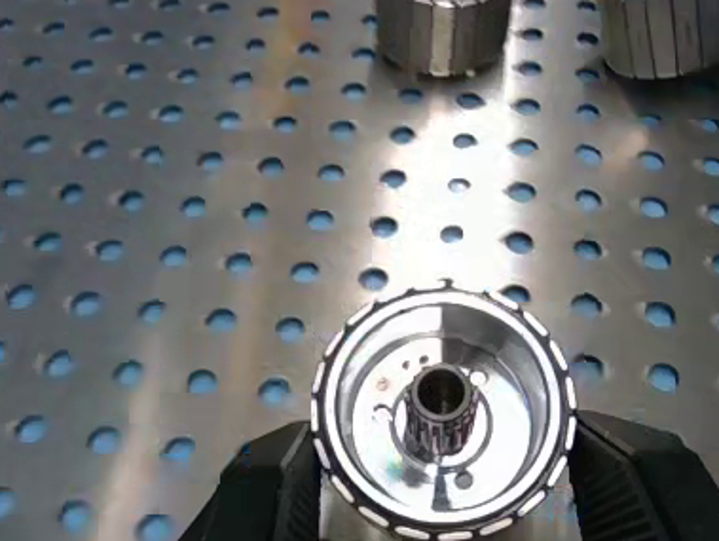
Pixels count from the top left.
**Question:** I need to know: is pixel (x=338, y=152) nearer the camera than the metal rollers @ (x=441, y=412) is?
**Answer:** no

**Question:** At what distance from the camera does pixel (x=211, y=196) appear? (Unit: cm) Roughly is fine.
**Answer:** approximately 18 centimeters

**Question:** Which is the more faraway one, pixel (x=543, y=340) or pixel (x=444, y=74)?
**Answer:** pixel (x=444, y=74)

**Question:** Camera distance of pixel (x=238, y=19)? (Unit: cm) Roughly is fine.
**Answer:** approximately 23 centimeters

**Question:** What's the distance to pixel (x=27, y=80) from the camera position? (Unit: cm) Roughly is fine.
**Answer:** approximately 21 centimeters

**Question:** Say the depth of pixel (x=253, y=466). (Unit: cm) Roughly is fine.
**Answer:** approximately 9 centimeters

